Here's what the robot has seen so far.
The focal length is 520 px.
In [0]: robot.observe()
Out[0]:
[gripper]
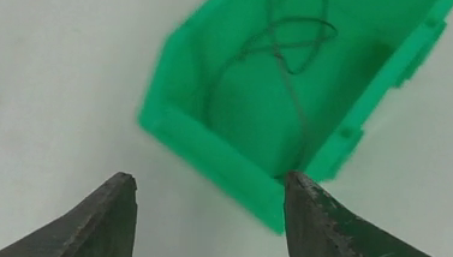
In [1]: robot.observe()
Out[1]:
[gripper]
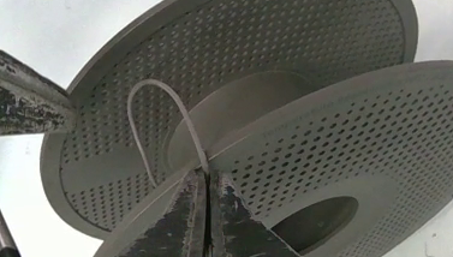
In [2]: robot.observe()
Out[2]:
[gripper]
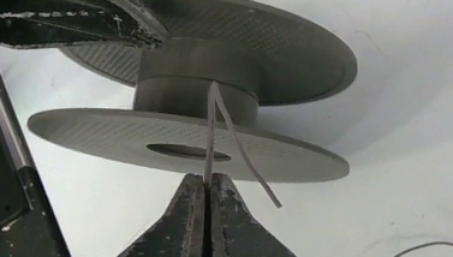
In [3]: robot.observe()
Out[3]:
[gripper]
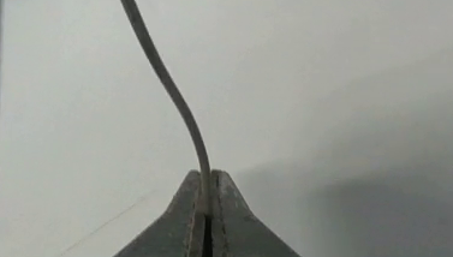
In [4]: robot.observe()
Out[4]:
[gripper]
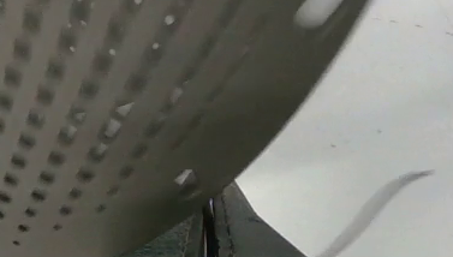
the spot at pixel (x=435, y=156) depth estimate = 0.298 m
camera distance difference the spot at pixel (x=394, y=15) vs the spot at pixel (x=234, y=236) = 0.246 m
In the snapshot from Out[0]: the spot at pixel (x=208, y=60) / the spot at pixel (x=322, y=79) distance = 0.089 m
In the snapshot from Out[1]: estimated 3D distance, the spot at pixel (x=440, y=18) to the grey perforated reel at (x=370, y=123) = 0.228 m
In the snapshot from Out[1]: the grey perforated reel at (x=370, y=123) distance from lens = 0.173 m
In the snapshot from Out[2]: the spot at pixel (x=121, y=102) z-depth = 0.474 m
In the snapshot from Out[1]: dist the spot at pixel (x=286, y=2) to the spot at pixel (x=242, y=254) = 0.138 m
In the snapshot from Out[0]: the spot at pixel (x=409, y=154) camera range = 0.363 m
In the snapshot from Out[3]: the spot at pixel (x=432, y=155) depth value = 0.176 m
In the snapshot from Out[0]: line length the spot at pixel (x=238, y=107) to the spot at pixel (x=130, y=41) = 0.104 m
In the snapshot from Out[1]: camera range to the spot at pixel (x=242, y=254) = 0.087 m
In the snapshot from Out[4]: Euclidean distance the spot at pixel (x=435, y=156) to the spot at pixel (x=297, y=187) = 0.080 m
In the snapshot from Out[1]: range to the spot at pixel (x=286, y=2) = 0.204 m
